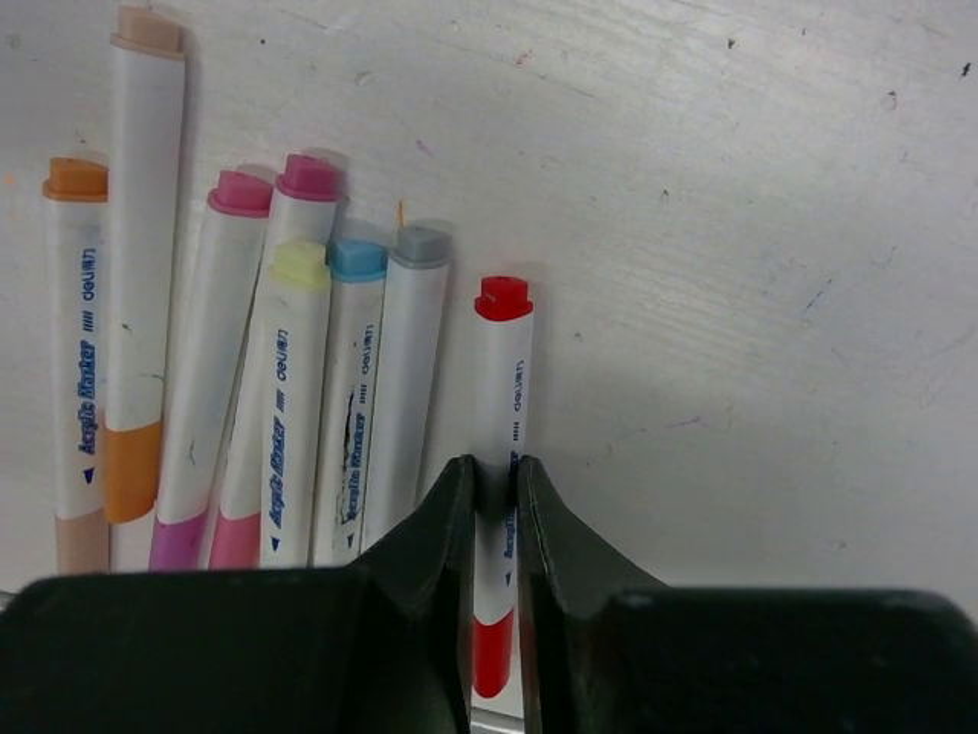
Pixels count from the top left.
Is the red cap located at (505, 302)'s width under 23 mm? yes
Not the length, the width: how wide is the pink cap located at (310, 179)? Edge to edge, the pink cap located at (310, 179) spans 12 mm.
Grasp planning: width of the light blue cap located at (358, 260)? A gripper closing on the light blue cap located at (358, 260) needs an opening of about 12 mm.
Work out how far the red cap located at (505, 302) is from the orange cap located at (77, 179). The actual distance between the red cap located at (505, 302) and the orange cap located at (77, 179) is close to 93 mm.
